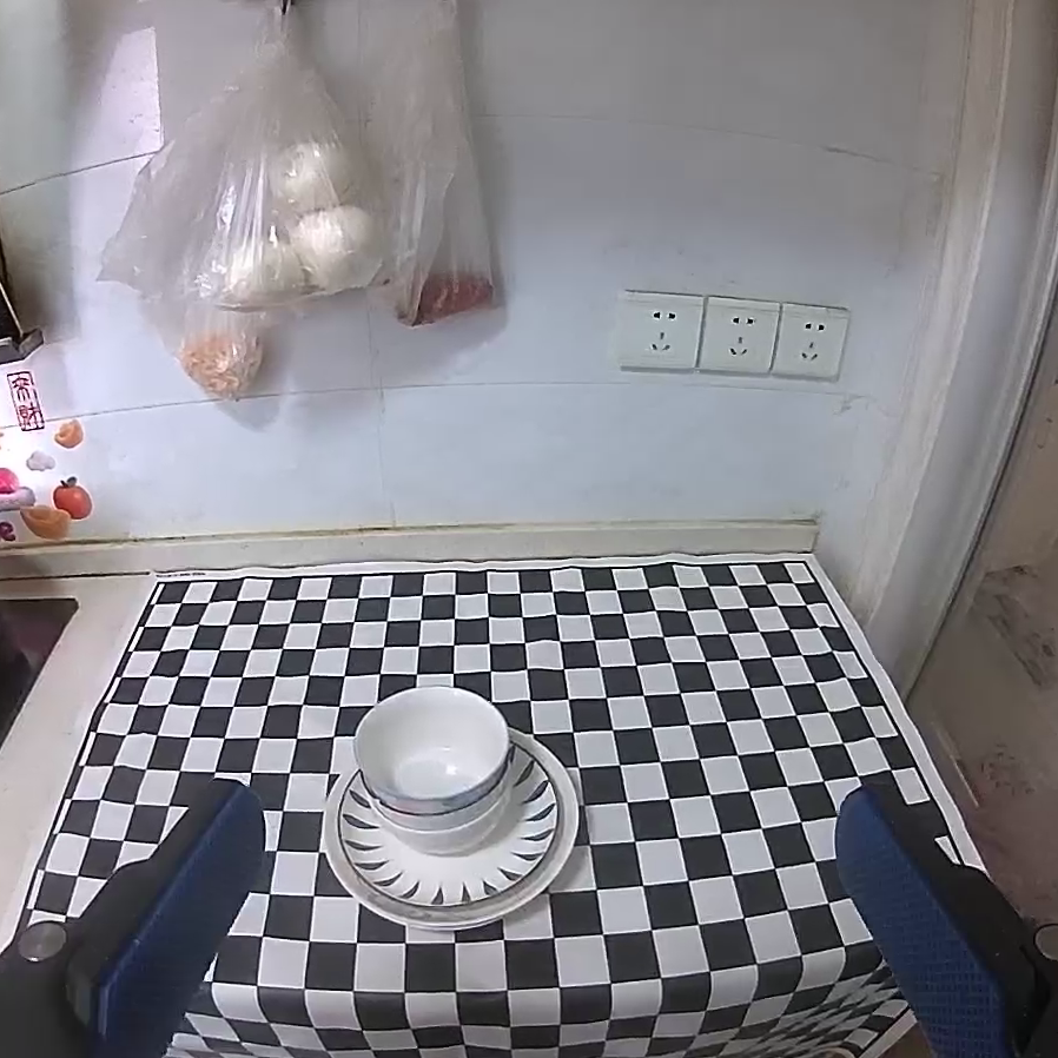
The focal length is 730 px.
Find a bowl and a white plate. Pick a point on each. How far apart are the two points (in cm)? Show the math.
Bowl: at (431, 748), depth: about 55.6 cm
White plate: at (411, 886), depth: about 51.2 cm
Difference across the image: about 10.1 cm
Depth difference = 55.6 - 51.2 = 4.4 cm
Straight-line distance = sqrt(difference across the image^2 + depth difference^2) = sqrt(10.1^2 + 4.4^2) = 11.0 cm
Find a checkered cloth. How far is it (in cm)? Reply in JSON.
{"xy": [713, 706], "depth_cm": 70.5}
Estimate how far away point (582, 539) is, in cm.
89.2
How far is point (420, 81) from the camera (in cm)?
53.0
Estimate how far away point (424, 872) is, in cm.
52.1
